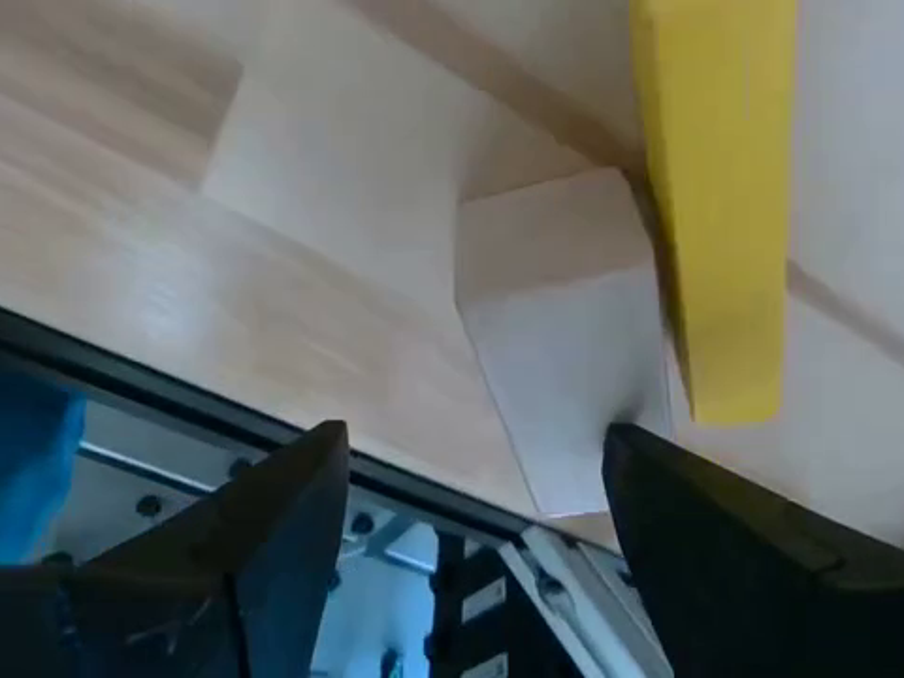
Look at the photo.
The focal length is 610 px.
To crop this photo so the yellow bar is cut out but the pale wood block near x=558, y=304 stays in, which side should be trimmed: right or left? Answer: right
Imagine a barrier running down the left edge of the frame. Which would be nearer to it sideways, the pale wood block near x=558, y=304 or the yellow bar? Answer: the pale wood block
